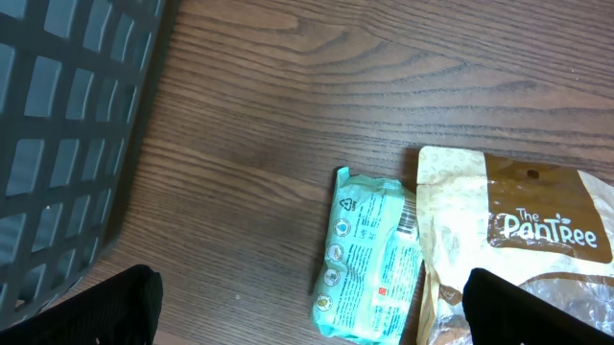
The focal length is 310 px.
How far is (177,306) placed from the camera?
26.8 centimetres

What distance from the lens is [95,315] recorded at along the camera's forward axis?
0.07 meters

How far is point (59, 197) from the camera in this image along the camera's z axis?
6.55 inches

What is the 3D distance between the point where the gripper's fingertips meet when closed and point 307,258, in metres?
0.17

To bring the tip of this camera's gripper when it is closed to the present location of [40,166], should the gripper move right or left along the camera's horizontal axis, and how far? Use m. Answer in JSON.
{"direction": "left", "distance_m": 0.125}

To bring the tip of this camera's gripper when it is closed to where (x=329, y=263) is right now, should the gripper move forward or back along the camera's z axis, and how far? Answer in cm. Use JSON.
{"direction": "forward", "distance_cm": 13.1}

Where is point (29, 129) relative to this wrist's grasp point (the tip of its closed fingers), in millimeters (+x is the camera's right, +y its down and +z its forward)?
(-118, -52, 37)

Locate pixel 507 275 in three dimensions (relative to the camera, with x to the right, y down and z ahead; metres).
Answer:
(0.127, 0.065, 0.196)

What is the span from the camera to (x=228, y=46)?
24.6cm

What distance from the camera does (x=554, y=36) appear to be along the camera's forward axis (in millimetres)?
229

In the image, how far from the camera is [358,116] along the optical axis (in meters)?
0.24

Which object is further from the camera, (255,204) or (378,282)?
(255,204)

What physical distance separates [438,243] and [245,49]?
0.20 metres

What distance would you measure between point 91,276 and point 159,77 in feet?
0.60

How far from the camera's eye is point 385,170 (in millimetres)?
246

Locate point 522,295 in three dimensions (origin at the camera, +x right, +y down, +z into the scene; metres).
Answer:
(0.051, 0.029, 0.074)

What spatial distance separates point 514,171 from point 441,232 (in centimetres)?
6.5

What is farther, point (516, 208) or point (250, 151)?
point (250, 151)

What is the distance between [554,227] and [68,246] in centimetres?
30.0

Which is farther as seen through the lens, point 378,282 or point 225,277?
point 225,277

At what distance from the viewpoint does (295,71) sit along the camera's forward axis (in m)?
0.24

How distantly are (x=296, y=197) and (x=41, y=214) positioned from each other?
15.9 cm

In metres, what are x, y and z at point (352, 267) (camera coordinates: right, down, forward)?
(0.032, 0.069, 0.226)

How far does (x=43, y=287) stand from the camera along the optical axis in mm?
183

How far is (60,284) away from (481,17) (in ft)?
1.14
